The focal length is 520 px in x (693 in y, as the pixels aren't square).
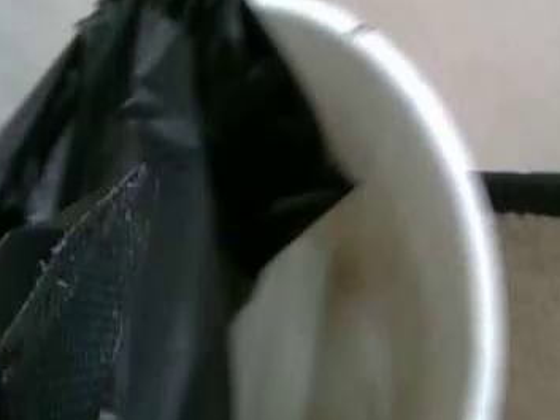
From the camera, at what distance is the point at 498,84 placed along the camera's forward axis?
19.13 inches

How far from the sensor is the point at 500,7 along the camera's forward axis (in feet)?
1.418

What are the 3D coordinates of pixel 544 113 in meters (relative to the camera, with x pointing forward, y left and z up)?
(0.497, -0.265, 0.072)

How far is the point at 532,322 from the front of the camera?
0.533 metres

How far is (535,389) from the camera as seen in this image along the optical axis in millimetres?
503

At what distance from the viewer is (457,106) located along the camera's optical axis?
0.514 meters

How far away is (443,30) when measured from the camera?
0.460 meters

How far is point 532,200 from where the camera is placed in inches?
22.59

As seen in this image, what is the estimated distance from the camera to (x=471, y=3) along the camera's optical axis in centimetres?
43.7

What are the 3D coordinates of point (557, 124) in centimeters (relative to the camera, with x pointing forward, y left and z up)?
(50.2, -28.1, 6.5)

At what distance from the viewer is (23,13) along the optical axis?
552mm
